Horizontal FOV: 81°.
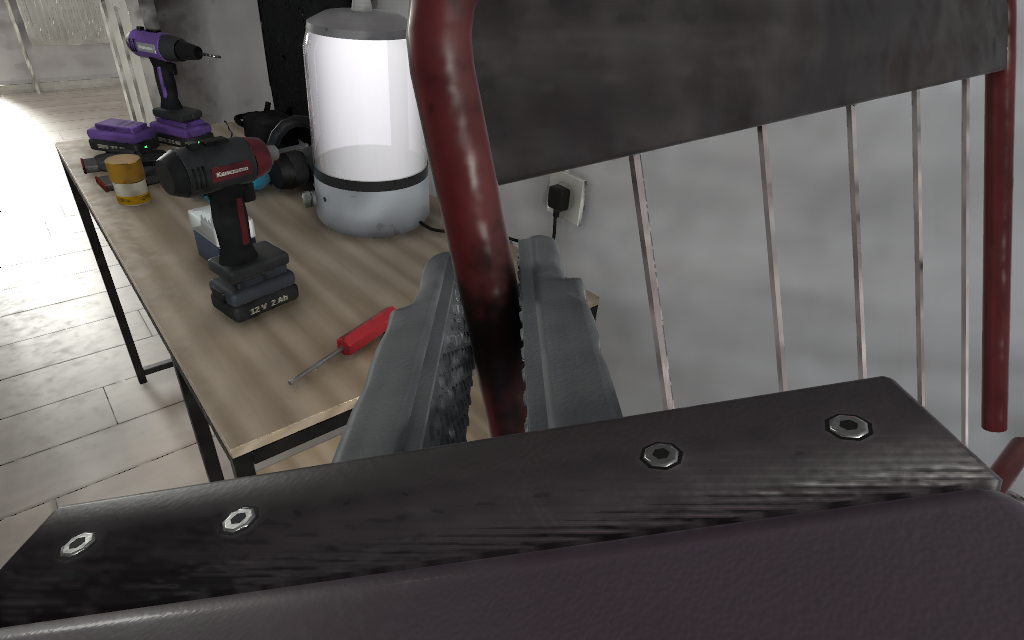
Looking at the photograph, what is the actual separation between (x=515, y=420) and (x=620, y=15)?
12.0 cm

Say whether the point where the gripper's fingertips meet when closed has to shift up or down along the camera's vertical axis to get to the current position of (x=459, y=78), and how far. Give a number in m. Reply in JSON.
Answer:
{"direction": "up", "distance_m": 0.045}

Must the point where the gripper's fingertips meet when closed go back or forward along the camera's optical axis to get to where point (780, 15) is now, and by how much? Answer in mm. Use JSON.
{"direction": "forward", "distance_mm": 39}

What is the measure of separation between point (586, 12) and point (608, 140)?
0.114 feet

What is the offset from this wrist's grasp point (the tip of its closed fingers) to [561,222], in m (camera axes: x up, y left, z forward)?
(0.165, -0.094, 0.902)

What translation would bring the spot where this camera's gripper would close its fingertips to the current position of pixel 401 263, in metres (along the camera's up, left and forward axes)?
(0.083, 0.181, 0.822)

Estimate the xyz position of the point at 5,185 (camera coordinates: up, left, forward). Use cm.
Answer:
(63.3, 238.3, 282.2)

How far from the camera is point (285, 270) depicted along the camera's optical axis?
0.864 metres

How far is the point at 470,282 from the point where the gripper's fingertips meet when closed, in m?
0.032

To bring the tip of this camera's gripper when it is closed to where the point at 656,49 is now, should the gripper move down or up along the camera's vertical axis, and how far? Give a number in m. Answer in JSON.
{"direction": "up", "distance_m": 0.071}

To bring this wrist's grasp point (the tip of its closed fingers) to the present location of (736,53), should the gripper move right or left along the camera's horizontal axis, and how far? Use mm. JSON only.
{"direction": "right", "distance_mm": 83}

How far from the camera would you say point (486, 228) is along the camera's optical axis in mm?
150

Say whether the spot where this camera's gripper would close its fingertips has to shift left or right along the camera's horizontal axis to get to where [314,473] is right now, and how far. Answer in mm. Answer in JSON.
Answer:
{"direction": "left", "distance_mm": 21}

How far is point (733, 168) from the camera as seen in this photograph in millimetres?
794

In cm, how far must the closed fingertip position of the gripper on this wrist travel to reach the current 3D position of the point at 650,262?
5.2

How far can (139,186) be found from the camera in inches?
43.67

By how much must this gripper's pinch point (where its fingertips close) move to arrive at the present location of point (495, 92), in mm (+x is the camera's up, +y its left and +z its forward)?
(45, 0, -35)

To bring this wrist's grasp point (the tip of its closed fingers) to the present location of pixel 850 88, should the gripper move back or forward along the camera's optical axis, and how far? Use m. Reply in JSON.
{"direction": "forward", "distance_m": 0.077}

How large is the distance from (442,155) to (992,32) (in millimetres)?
401

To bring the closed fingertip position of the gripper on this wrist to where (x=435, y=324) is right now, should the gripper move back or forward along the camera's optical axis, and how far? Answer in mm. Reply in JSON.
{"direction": "back", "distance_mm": 48}
